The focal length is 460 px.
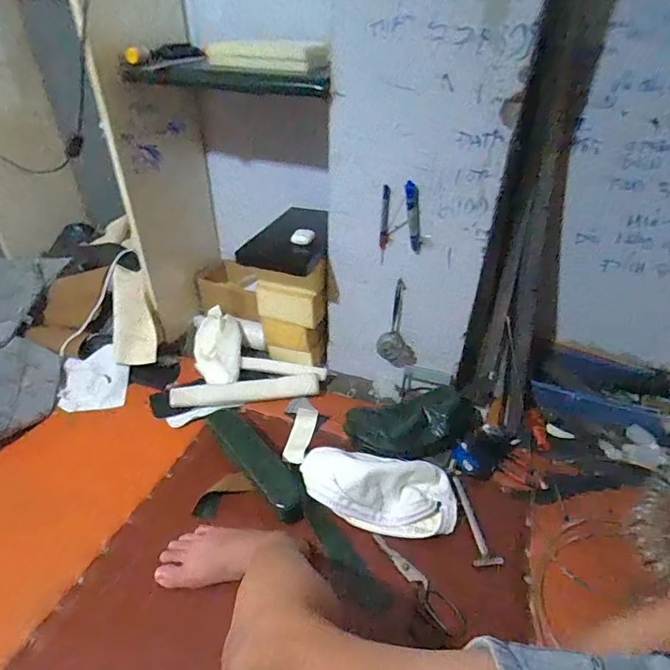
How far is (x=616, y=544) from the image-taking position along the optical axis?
2.614 ft

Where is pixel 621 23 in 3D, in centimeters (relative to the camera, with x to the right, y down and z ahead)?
(59.2, -64.3, 94.1)

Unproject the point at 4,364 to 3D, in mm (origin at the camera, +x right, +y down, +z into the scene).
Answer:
(-732, 66, 1007)

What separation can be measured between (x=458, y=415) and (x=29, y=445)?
91.9 centimetres

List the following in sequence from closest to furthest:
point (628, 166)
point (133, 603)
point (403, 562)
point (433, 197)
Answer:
point (133, 603), point (403, 562), point (433, 197), point (628, 166)

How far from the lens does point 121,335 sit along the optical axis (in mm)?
1104

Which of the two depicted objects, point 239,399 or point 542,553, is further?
point 239,399

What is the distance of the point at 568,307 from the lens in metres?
1.115

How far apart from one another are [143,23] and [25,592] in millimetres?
1289

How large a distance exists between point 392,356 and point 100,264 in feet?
2.643

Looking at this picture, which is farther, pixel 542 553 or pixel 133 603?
pixel 542 553

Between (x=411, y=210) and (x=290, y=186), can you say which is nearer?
(x=411, y=210)

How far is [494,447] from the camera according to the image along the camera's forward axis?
3.126ft

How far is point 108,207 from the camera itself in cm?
131.8

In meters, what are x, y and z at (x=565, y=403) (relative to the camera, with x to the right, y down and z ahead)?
(0.534, 0.160, 1.054)

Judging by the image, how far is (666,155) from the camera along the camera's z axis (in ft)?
3.134

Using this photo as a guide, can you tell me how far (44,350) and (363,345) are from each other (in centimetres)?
75.8

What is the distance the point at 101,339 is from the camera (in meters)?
1.151

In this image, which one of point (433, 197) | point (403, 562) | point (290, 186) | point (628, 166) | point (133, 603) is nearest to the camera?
point (133, 603)

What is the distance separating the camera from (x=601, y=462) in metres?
0.955

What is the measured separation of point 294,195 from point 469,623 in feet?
3.261

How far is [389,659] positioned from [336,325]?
747 millimetres

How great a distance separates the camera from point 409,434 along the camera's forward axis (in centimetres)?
91.7
